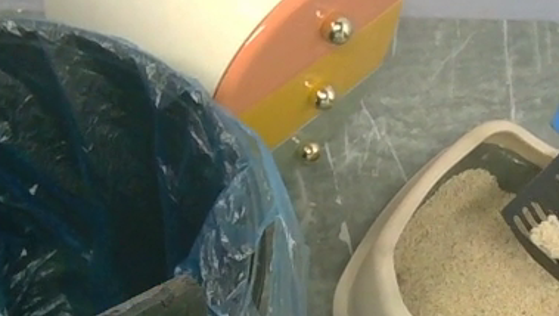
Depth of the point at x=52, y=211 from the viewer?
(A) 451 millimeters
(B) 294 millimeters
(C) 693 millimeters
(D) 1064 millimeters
(A) 451 millimeters
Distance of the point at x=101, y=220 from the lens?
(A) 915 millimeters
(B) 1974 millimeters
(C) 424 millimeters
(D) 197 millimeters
(C) 424 millimeters
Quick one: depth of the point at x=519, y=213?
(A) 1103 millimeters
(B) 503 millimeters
(B) 503 millimeters
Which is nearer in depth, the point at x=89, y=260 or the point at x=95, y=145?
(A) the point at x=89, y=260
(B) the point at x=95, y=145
(B) the point at x=95, y=145
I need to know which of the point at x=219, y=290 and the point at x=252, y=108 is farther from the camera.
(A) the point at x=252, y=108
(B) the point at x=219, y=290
(A) the point at x=252, y=108
